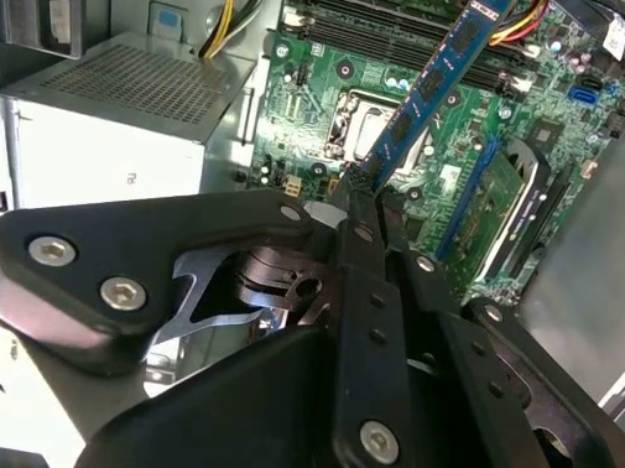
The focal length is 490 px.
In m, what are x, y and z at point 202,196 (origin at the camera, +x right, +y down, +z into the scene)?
(-0.023, -0.008, 0.104)

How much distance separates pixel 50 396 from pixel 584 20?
265mm

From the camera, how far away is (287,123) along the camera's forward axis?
346 mm

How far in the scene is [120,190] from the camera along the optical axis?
8.63 inches

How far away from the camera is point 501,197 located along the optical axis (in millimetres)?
305

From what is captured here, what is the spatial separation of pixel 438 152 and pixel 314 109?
0.094 metres

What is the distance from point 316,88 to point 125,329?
28.6 centimetres

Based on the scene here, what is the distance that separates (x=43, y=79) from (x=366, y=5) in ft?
0.600

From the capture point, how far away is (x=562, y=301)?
36.0cm

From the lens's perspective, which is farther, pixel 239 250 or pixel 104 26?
pixel 104 26

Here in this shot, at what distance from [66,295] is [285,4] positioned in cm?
27.8

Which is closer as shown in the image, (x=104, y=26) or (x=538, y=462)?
(x=538, y=462)

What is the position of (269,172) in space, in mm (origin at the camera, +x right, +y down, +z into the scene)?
(-32, -45, 366)

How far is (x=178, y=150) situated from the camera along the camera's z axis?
0.208 metres

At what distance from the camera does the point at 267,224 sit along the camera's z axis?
10.7cm

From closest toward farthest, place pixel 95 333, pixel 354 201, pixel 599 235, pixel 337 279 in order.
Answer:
pixel 95 333, pixel 337 279, pixel 354 201, pixel 599 235

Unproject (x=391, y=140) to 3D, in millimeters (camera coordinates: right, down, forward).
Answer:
(27, -32, 168)

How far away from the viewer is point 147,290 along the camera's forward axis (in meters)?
0.077

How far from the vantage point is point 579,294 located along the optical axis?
0.342 metres

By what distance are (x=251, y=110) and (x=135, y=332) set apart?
29.5cm

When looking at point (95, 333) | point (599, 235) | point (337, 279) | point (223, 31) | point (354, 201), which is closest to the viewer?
point (95, 333)

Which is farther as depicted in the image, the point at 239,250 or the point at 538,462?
the point at 239,250

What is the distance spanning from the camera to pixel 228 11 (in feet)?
0.947
